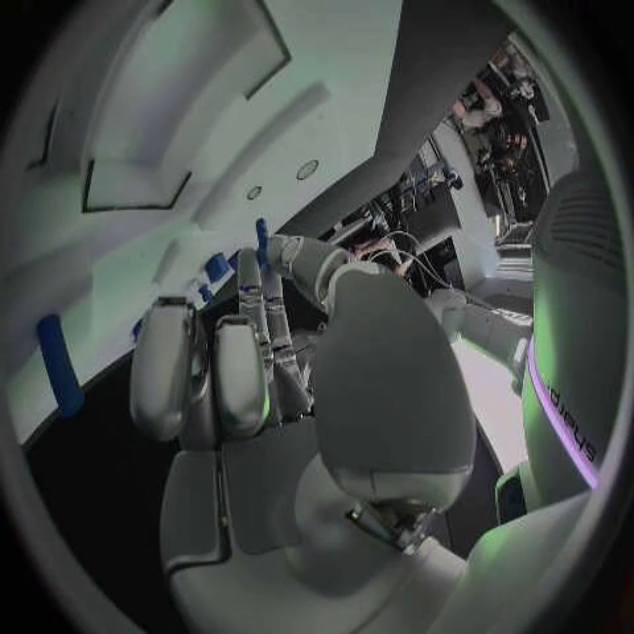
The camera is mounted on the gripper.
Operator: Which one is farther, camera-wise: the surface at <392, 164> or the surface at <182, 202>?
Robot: The surface at <392, 164>
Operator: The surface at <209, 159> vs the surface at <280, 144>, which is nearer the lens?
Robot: The surface at <209, 159>
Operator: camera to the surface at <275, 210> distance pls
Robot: Roughly 184 mm
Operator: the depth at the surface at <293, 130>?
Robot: Roughly 84 mm
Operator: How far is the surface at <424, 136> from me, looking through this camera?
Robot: Roughly 214 mm
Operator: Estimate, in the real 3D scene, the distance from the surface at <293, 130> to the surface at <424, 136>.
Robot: Roughly 293 mm
